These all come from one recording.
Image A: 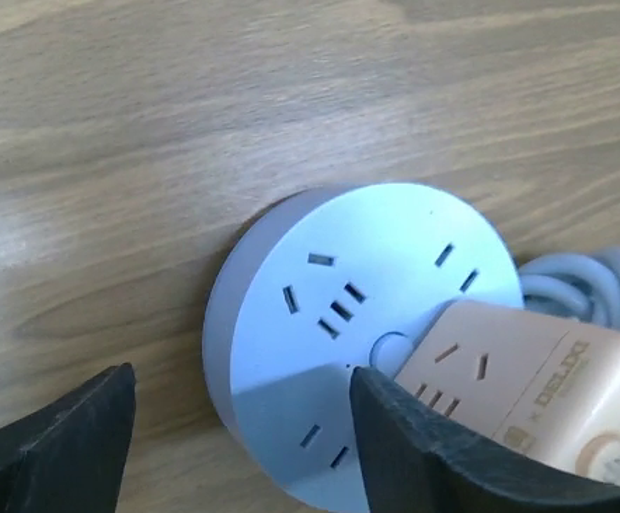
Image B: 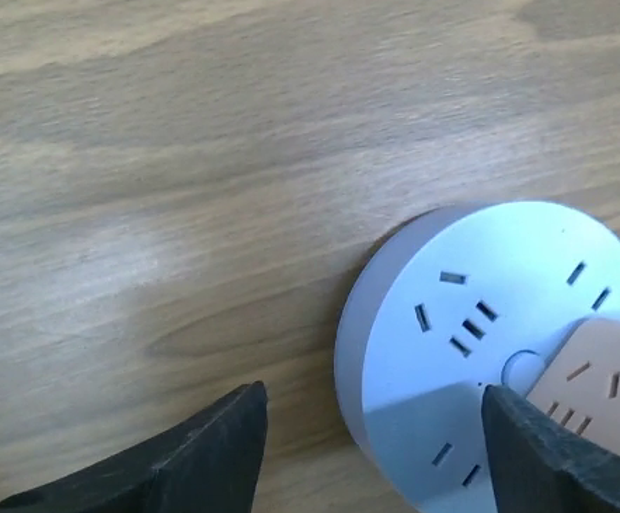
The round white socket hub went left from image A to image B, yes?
No
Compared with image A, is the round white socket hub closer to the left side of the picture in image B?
No
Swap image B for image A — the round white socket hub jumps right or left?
Left
